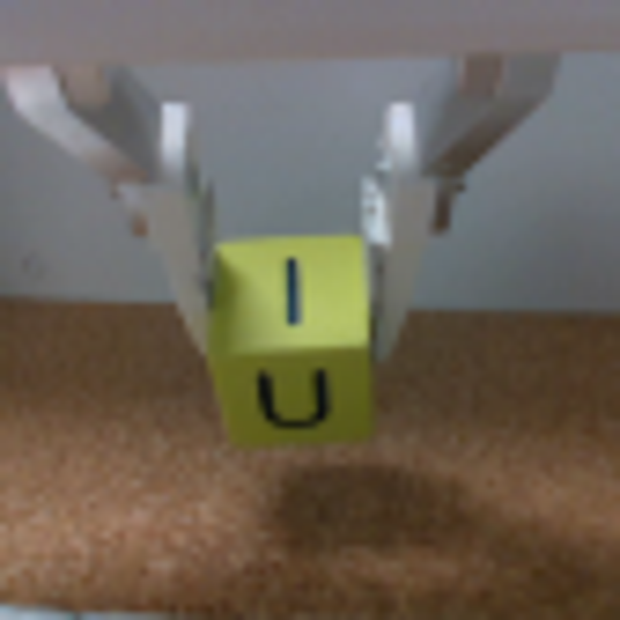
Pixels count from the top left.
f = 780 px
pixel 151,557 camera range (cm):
17.4
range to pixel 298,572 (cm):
16.8
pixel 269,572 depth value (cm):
16.8
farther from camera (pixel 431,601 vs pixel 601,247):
pixel 601,247
